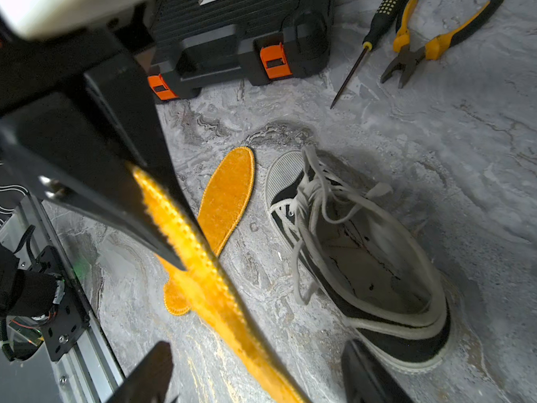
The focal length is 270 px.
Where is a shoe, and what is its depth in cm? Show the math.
Pixel: (359, 252)
Edges: (290, 151), (416, 371)
Span in pixels = √((416 − 290)² + (371 − 151)²) = 254 px
Actual span ≈ 26.3 cm
Depth = focal length × actual span ÷ span in pixels = 270 × 26.3 ÷ 254 = 28.0 cm
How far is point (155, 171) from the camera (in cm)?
11.2
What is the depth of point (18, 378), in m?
0.413
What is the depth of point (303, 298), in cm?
27.3
